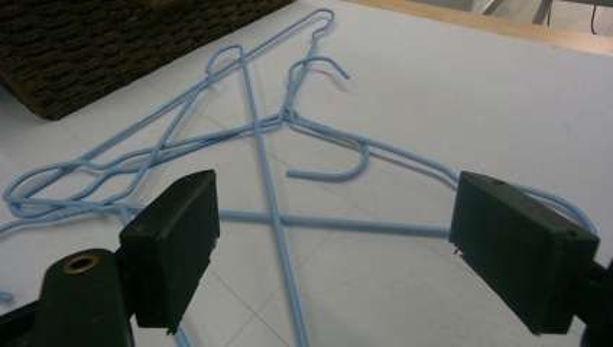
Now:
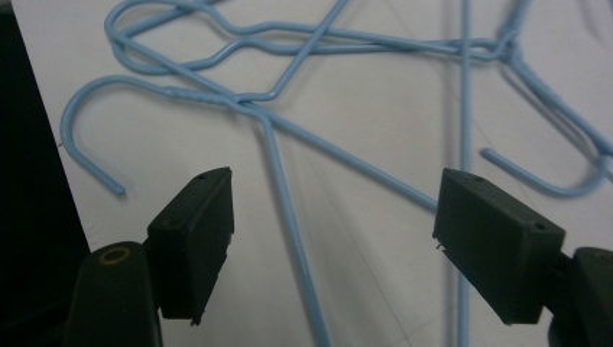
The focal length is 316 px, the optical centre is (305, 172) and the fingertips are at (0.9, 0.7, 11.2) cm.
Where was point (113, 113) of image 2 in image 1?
[7, 249]
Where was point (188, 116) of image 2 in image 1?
[69, 229]
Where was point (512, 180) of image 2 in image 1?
[312, 182]
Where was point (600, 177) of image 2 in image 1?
[366, 156]
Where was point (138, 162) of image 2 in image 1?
[27, 274]
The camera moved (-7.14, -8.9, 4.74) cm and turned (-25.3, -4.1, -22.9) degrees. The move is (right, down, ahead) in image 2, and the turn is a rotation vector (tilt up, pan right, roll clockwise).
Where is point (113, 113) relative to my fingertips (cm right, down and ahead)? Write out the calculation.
Match in image 1: (7, 249)
Lens distortion: small
Without the rotation = (7, 249) rotated by (25.3, 4.1, 22.9) degrees = (49, -10)
Shift in y = -10 - 113 = -123 px
Pixels from centre = -10 - 172 = -182 px
Depth = (focal length * move down - pixels from centre * move ahead) / shift = (316 * (-8.9) - (-182) * 4.74) / (-123) = (-2812.4 - (-862.68)) / (-123) = -1949.72 / (-123) = 15.9 cm
Right of the camera = (x - centre x) * depth / focal length = (113 - 305) * 15.9 / 316 = -9.7 cm
Down from the camera = (y - centre y) * depth / focal length = (113 - 172) * 15.9 / 316 = -3.0 cm
From the fingertips = (right, down, depth) - fingertips = (-9.7, -3.0, 15.9) - (0.9, 0.7, 11.2) = (-10.6, -3.7, 4.7) cm
Is that point where the fingertips would close? no
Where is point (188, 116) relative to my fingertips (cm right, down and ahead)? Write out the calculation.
Match in image 1: (69, 229)
Lens distortion: small
Without the rotation = (69, 229) rotated by (25.3, 4.1, 22.9) degrees = (109, -6)
Shift in y = -6 - 116 = -122 px
Pixels from centre = -6 - 172 = -178 px
Depth = (focal length * move down - pixels from centre * move ahead) / shift = (316 * (-8.9) - (-178) * 4.74) / (-122) = (-2812.4 - (-843.72)) / (-122) = -1968.68 / (-122) = 16.1 cm
Right of the camera = (x - centre x) * depth / focal length = (188 - 305) * 16.1 / 316 = -6.0 cm
Down from the camera = (y - centre y) * depth / focal length = (116 - 172) * 16.1 / 316 = -2.9 cm
From the fingertips = (right, down, depth) - fingertips = (-6.0, -2.9, 16.1) - (0.9, 0.7, 11.2) = (-6.9, -3.6, 4.9) cm
Is that point where the fingertips would close? no
